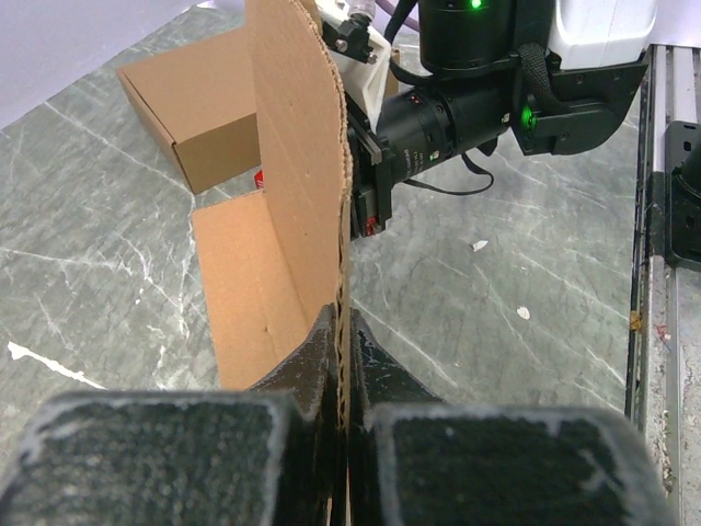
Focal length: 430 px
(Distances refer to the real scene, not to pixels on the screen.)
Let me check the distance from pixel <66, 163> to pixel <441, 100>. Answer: 42.3 centimetres.
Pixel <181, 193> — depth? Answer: 43.1 centimetres.
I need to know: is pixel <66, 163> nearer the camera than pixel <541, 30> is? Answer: No.
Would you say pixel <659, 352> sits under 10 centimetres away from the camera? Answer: No.
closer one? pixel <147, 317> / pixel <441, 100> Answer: Pixel <441, 100>.
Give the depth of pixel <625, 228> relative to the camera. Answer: 36.9 centimetres.
